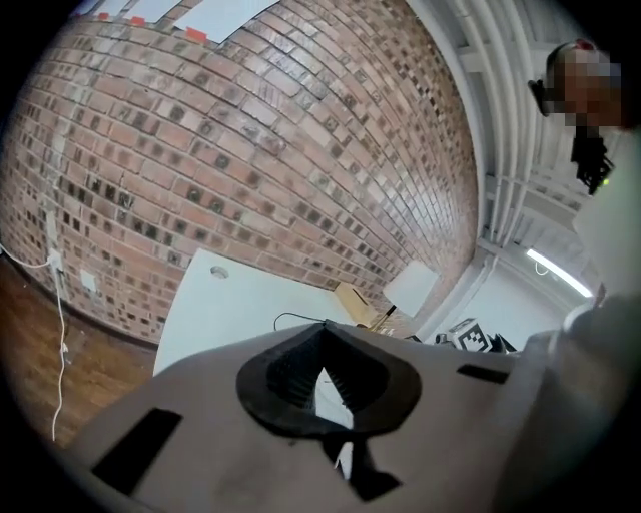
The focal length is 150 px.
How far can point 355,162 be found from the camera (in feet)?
1.724

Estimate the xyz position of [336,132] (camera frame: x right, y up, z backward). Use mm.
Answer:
(53, 411, -443)

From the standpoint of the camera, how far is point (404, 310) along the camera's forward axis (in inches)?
18.48

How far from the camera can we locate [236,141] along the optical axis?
1.134ft

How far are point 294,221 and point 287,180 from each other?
14.9 centimetres

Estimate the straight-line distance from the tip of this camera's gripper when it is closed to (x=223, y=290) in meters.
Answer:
0.384

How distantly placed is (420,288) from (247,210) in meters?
0.646

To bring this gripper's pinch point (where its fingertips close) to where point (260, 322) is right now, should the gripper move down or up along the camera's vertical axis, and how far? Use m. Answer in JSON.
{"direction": "down", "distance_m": 0.134}

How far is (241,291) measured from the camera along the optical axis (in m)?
0.412

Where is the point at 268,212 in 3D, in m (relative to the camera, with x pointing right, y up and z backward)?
(-0.177, 0.131, -0.491)

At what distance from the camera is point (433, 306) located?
243.6 cm

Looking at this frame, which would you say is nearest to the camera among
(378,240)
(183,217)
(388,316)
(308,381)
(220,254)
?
(308,381)

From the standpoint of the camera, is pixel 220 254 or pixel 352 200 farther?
pixel 352 200

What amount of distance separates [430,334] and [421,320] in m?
0.761

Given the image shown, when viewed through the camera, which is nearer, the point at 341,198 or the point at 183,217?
the point at 183,217

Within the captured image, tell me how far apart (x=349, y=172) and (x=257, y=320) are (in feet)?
1.917

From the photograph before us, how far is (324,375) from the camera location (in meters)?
0.315

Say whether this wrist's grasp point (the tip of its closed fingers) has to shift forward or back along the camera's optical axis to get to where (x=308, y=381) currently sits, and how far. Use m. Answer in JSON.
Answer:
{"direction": "back", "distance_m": 0.028}

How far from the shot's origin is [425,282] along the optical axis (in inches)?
18.39

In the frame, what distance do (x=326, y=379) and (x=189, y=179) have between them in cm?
66.1

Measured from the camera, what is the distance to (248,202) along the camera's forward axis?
0.447 m

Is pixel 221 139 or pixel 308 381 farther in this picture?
pixel 221 139

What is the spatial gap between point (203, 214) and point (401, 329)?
8.672 feet

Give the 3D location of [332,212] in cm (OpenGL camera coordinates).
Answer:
(4.5, 15.4, -59.3)

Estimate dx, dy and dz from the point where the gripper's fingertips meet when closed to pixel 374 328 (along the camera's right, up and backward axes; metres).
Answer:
(0.208, -0.260, -0.445)

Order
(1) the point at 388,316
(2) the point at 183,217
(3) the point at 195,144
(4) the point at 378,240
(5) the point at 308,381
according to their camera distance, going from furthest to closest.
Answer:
(4) the point at 378,240 → (1) the point at 388,316 → (2) the point at 183,217 → (3) the point at 195,144 → (5) the point at 308,381

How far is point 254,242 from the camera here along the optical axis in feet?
1.702
